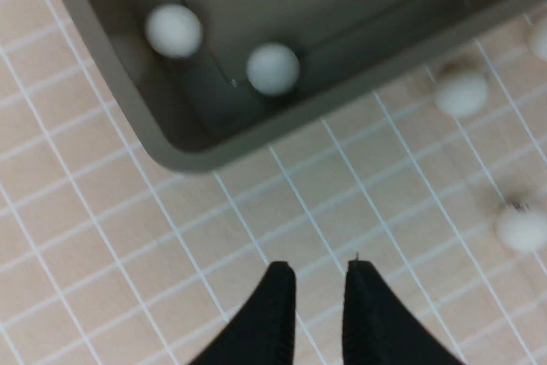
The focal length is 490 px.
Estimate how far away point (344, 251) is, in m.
0.387
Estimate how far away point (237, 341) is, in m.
0.080
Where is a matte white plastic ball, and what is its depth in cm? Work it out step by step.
Position in the image: (461, 92)
Endpoints: (435, 101), (488, 87)
Size in pixels = √((488 - 435)² + (101 - 87)²) = 55 px
Actual size ≈ 4.1 cm
Distance from the camera = focal length · actual size / size in pixels = 490 · 4.1 / 55 = 36.5 cm
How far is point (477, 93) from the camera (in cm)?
37.2
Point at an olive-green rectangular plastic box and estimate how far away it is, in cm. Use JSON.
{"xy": [194, 160], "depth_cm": 29.3}
